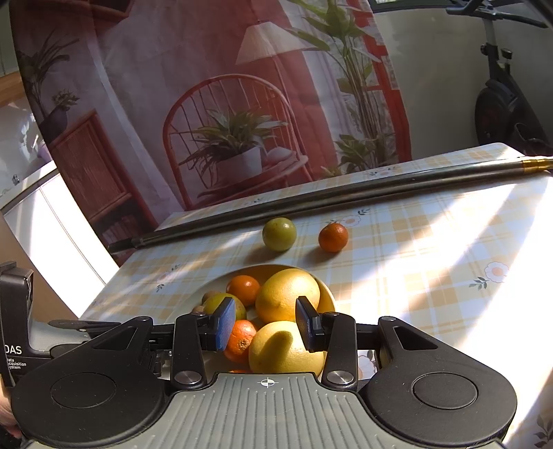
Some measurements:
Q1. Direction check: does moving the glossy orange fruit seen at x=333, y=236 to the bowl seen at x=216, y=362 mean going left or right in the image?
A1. left

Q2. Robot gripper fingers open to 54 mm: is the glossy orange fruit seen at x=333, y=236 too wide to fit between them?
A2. no

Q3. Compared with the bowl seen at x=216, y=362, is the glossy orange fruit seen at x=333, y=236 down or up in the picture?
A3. up

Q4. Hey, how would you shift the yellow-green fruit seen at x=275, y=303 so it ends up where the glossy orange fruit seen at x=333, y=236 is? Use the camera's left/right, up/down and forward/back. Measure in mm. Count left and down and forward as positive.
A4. [-72, -57, 92]

